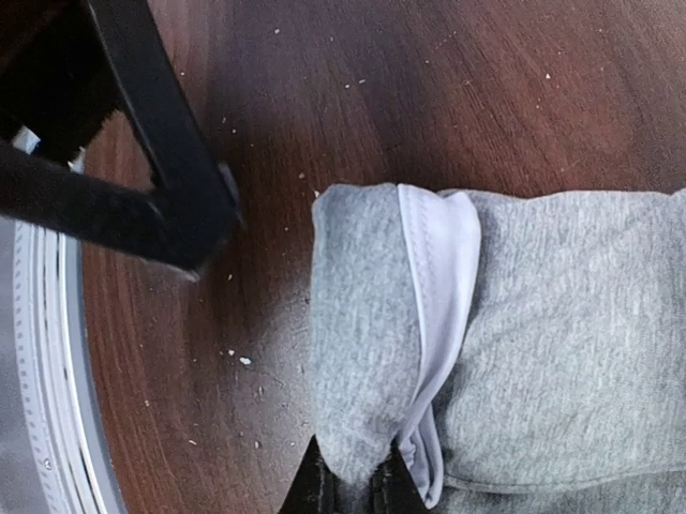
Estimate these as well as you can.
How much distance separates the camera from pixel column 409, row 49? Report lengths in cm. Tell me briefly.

Pixel column 409, row 49 appears at a camera distance of 11.6 centimeters.

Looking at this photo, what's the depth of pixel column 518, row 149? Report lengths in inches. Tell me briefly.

Relative to the camera, pixel column 518, row 149 sits at a depth of 3.9 inches.

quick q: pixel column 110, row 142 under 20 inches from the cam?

Yes

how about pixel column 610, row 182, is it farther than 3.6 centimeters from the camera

Yes

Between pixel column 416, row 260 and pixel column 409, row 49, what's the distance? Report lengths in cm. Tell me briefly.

The estimated distance from pixel column 409, row 49 to pixel column 416, row 260 is 8.5 centimeters.

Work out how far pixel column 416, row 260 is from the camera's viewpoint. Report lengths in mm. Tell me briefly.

The estimated depth of pixel column 416, row 260 from the camera is 78 millimeters.

